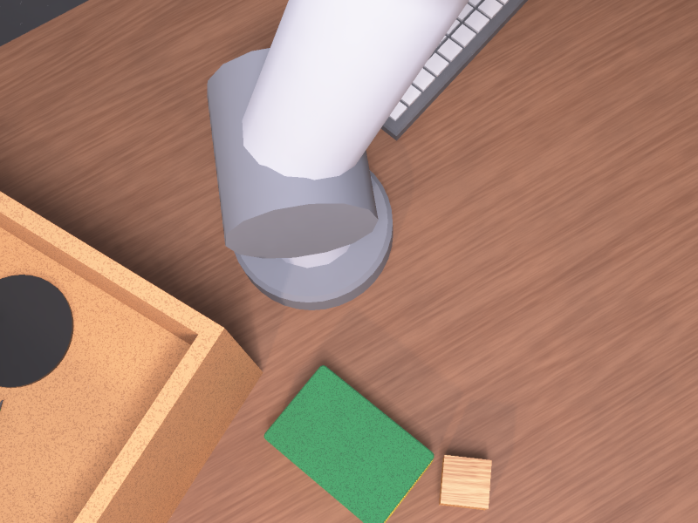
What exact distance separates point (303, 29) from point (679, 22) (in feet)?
1.668

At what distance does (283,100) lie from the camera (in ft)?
1.700

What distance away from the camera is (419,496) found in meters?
0.736

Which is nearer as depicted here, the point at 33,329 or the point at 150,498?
the point at 150,498

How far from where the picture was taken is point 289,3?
1.574ft

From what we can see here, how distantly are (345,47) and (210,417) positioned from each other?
348 mm

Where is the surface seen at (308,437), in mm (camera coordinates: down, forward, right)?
(136, 715, -31)

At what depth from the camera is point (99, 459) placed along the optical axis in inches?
29.82

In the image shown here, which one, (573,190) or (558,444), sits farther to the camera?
(573,190)

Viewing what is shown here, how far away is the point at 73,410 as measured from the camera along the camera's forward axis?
0.771 meters

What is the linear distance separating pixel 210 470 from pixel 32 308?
210mm

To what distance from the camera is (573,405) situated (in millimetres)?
749

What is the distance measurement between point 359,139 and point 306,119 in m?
0.038

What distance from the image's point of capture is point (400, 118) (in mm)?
817

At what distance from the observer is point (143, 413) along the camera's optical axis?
0.766m

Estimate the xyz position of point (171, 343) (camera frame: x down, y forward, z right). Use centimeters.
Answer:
(7.0, 78.2, -15.0)

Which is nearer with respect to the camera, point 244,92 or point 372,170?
point 244,92
